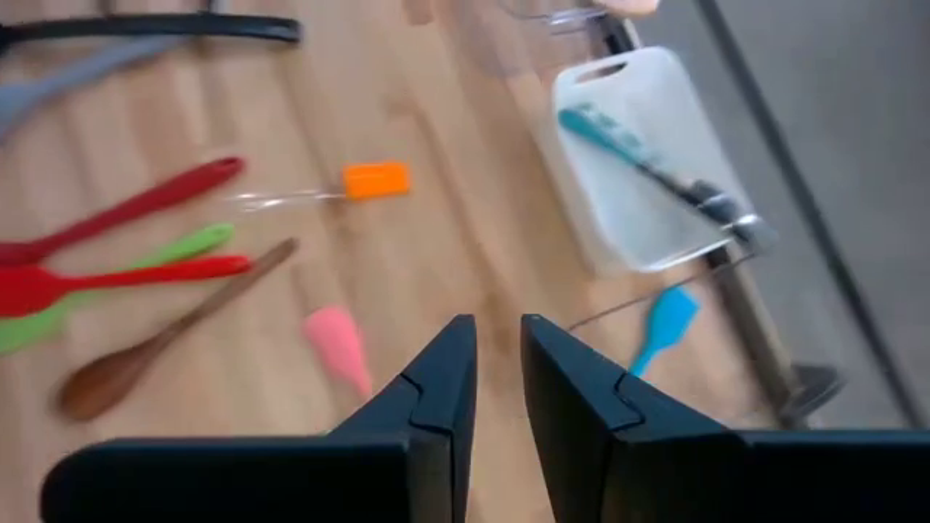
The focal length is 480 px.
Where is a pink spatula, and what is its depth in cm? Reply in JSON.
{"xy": [330, 327], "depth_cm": 41.9}
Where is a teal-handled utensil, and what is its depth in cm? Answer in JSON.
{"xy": [676, 307], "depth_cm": 47.6}
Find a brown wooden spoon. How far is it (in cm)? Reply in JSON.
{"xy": [98, 385], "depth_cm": 37.1}
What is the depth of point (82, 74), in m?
0.421
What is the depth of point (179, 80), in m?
0.443
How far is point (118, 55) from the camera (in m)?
0.428
